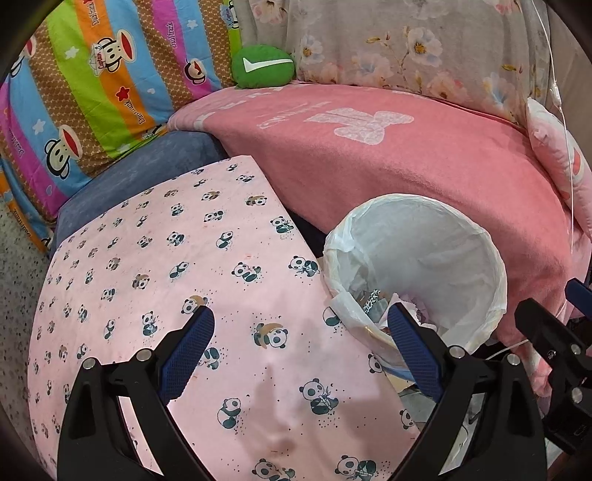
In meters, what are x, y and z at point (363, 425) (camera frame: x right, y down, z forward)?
(0.053, 0.156, 0.143)

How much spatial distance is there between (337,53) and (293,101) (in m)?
0.459

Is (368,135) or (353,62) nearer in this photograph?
(368,135)

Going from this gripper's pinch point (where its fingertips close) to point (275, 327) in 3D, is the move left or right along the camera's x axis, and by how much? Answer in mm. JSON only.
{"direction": "left", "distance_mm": 25}

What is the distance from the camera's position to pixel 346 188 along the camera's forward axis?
1.440 feet

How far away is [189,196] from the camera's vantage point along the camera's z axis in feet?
1.315

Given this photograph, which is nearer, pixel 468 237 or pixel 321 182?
pixel 468 237

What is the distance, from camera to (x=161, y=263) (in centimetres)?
29.1

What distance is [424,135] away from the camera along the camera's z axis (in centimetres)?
42.5

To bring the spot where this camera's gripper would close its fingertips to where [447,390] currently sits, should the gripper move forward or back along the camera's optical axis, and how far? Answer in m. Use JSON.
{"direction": "back", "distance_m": 0.082}

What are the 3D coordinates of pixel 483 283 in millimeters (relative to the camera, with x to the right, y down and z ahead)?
(256, 57, 241)

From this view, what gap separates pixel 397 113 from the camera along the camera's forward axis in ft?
1.747

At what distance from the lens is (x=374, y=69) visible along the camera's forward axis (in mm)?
753

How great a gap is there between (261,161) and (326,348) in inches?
20.37

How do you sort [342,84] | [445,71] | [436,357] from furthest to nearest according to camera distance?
1. [342,84]
2. [445,71]
3. [436,357]

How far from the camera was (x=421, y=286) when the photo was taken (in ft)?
1.279

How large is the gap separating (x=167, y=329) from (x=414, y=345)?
25.4 cm

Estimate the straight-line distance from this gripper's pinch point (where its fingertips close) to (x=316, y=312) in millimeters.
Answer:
102

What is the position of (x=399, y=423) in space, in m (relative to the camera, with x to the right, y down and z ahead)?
(0.085, 0.158, 0.137)

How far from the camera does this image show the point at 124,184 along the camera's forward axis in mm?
551

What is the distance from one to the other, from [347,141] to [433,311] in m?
0.370

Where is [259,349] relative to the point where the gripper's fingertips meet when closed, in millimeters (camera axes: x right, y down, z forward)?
(-41, 69, 73)

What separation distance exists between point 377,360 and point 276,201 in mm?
273

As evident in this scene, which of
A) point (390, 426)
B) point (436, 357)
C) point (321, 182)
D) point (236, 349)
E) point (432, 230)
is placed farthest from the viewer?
point (321, 182)

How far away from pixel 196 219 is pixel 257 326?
221 millimetres

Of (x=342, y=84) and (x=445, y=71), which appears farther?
(x=342, y=84)

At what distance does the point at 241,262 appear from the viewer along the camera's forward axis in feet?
0.920
